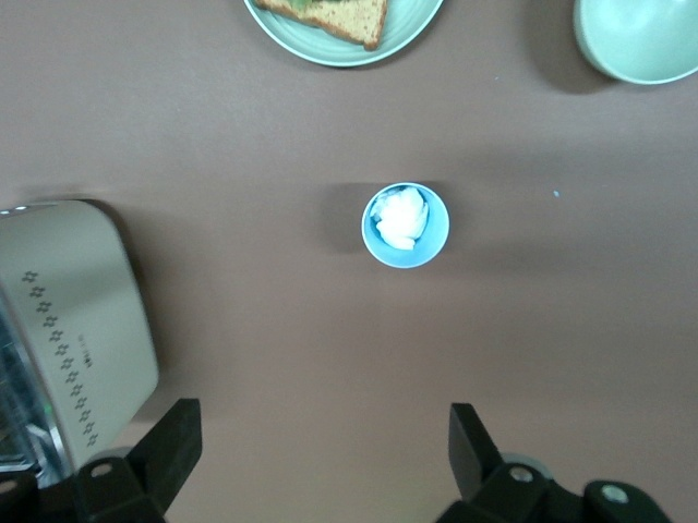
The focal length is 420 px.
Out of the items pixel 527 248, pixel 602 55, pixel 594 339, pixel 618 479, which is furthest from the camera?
pixel 618 479

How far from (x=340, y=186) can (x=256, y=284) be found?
148mm

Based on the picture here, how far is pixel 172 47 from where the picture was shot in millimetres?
410

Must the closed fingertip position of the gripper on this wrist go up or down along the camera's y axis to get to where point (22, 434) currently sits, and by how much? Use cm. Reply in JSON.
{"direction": "down", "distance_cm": 7.5}

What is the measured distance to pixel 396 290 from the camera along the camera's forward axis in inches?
18.93

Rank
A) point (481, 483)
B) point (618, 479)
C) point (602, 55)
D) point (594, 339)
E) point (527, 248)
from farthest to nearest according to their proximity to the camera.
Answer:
point (618, 479) → point (594, 339) → point (527, 248) → point (602, 55) → point (481, 483)

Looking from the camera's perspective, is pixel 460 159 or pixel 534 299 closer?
pixel 460 159

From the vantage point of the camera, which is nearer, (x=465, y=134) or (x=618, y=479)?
(x=465, y=134)

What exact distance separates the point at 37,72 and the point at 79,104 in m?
0.046

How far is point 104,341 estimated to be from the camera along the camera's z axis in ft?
1.334

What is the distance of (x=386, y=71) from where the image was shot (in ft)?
1.346

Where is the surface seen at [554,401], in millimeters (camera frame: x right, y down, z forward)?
(249, 167, 517)

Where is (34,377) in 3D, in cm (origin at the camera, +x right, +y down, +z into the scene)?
(-24.7, 8.7, 32.6)

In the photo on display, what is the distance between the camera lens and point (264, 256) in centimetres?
47.3

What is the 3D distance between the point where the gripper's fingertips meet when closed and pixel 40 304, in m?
0.298

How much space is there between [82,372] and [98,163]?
0.717 ft

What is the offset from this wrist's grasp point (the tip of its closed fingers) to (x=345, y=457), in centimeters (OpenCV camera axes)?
(0.1, 19.0, 39.1)

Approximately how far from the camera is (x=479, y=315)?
486 millimetres

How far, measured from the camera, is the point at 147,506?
3.35 inches

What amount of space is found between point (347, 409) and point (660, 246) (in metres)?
0.402

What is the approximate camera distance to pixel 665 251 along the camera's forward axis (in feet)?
1.490

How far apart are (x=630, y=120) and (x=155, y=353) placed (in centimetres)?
57.5

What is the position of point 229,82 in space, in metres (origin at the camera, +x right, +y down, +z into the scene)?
(-0.122, -0.183, 0.418)

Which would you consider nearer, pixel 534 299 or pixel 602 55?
pixel 602 55

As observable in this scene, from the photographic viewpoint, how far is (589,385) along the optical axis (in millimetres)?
508

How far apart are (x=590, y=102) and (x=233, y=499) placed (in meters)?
0.652

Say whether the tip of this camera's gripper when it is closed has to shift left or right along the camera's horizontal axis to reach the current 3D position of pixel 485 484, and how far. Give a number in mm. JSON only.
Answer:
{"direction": "right", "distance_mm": 43}
